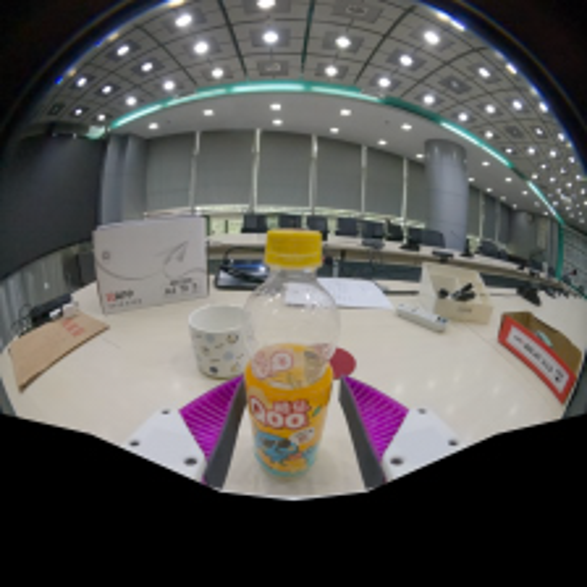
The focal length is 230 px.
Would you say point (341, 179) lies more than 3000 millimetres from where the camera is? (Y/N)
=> Y
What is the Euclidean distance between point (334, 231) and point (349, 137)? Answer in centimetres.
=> 249.2 centimetres
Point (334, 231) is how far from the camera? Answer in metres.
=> 5.428 metres
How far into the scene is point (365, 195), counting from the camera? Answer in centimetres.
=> 537.4 centimetres
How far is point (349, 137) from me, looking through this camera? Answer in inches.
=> 177.6 inches
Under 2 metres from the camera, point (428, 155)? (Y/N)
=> N
